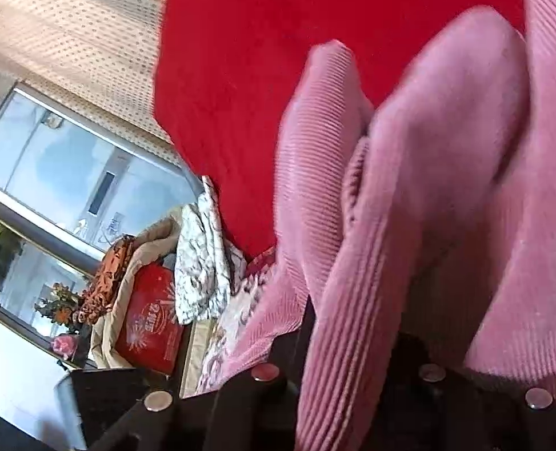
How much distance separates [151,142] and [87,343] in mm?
1010

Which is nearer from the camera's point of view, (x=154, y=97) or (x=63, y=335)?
(x=154, y=97)

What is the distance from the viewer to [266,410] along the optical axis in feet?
0.248

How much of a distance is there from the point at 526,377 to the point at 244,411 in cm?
7.9

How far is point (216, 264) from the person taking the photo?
33.96 inches

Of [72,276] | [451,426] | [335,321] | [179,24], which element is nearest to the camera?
[451,426]

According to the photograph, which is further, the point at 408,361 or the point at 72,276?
the point at 72,276

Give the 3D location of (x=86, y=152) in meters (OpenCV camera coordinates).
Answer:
(-0.858, -0.305, 1.362)

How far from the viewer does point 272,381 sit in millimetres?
81

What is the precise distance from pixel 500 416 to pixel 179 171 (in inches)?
60.37

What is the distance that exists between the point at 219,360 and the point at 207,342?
269 mm

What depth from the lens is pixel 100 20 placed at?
92.0 cm

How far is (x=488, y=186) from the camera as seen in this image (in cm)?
10.8

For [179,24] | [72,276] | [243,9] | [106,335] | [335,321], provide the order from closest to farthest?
[335,321], [243,9], [179,24], [106,335], [72,276]

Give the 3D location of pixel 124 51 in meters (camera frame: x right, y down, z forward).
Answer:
(-0.553, -0.578, 1.021)

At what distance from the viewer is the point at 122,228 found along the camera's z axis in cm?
137.8

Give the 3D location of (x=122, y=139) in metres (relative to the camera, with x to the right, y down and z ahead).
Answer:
(-0.705, -0.367, 1.418)

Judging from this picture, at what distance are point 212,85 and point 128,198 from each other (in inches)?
37.22

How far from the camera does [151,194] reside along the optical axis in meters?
1.436

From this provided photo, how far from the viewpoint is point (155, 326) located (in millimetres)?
967

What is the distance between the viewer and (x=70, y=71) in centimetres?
116.2

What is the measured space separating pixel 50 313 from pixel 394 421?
76.91 inches
